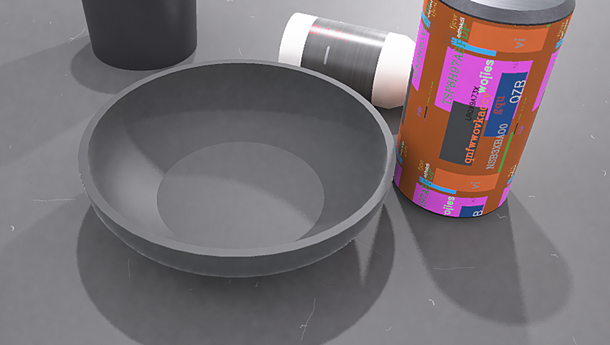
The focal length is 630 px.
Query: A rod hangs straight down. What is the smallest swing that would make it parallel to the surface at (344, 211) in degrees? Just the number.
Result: 55
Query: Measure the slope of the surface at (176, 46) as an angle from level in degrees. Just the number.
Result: 88
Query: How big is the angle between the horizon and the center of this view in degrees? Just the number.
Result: 41
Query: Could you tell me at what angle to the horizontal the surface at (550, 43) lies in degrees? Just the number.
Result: 89
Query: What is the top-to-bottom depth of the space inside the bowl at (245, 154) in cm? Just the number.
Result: 3.6
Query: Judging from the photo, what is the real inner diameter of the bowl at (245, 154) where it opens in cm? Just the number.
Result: 14.7
